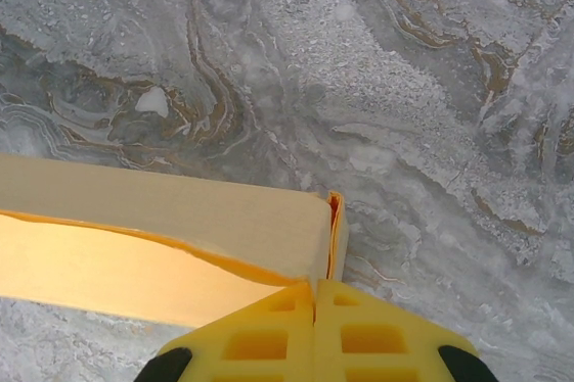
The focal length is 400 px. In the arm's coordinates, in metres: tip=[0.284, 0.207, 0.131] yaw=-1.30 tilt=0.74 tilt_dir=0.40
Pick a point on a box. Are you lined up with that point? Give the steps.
Box: pixel (185, 215)
Where the gripper would land if lowered straight down: (339, 286)
Gap right in the image: about -0.034 m
Gap up in the image: about 0.022 m
Image right, in the arm's axes = (cos(yaw), sin(yaw)) = (cos(-1.30), sin(-1.30)) = (0.267, -0.964)
Image up, in the arm's axes = (-sin(yaw), cos(yaw)) = (0.964, 0.267)
Move = gap right * image right + gap up * image up = -0.034 * (0.267, -0.964) + 0.022 * (0.964, 0.267) = (0.012, 0.039) m
Target = tip + move = (0.284, 0.207) + (0.012, 0.039) = (0.296, 0.246) m
Length of the move = sqrt(0.012^2 + 0.039^2) = 0.041 m
Lined up (within 0.02 m)? 0.041 >= 0.02, so no
